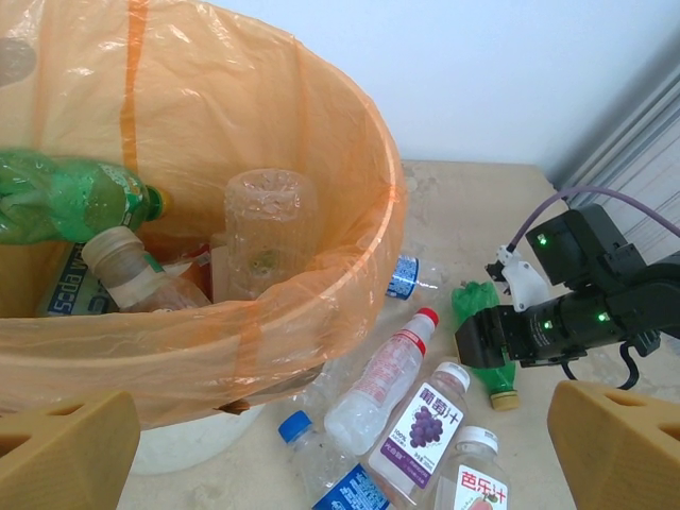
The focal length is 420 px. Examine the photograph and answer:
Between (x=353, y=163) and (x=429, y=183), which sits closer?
(x=353, y=163)

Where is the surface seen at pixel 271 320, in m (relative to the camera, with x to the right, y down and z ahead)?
(-0.024, 0.025, 0.154)

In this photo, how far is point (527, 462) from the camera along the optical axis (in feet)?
1.528

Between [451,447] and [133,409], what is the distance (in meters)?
0.405

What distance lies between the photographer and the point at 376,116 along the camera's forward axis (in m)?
0.253

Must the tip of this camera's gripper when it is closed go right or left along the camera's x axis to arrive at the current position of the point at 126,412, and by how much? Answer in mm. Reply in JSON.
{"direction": "left", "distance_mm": 47}

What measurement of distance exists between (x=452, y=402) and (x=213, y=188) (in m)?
0.329

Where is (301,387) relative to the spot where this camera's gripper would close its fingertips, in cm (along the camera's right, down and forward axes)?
(-1.8, 3.3, 11.3)

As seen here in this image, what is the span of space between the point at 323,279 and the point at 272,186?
0.126 meters

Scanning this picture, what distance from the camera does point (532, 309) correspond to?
1.415ft

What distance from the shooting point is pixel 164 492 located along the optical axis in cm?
35.8

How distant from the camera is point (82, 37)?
27.3 cm

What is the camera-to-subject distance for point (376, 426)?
38.9cm

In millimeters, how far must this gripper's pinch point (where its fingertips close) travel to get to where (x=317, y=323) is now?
77

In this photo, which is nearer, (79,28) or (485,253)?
(79,28)

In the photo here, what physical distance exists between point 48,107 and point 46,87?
14mm

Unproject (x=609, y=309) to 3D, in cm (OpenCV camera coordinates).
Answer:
(23.4, 4.9, 35.1)

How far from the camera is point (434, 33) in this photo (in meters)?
0.576

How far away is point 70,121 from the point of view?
0.305m

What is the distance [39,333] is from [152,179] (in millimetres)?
275

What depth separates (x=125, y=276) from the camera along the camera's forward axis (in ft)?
0.991

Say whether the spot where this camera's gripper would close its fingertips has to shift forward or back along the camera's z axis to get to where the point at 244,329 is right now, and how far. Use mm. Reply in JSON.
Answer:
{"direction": "forward", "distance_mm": 54}

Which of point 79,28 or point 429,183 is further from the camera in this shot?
point 429,183

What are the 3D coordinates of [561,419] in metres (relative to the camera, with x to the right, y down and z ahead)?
(0.049, 0.036, 0.089)

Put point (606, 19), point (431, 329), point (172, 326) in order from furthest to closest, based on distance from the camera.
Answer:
point (606, 19)
point (431, 329)
point (172, 326)

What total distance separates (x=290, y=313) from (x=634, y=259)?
0.357 metres

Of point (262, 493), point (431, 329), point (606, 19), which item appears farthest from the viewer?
point (606, 19)
